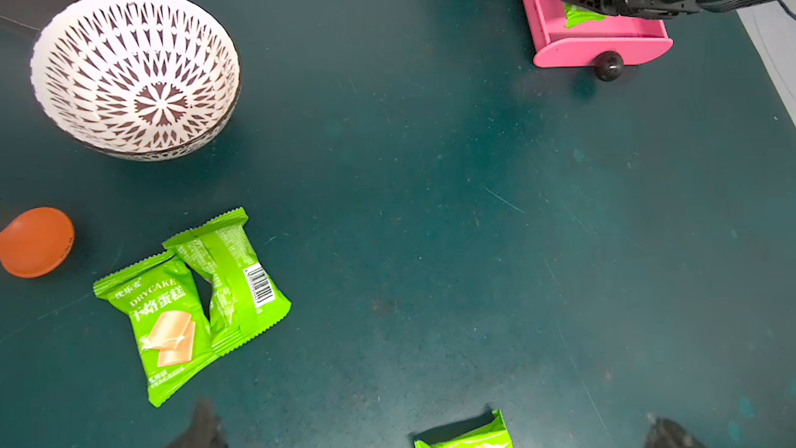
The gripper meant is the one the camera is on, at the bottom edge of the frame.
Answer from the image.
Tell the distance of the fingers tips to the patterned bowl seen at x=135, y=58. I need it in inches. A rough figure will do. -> Around 13 in
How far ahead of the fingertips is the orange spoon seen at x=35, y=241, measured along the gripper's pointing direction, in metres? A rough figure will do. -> Around 0.16 m
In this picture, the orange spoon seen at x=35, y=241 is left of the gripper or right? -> Left
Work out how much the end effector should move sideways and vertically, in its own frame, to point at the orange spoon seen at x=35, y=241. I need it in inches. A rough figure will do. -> 10 in left, 2 in down
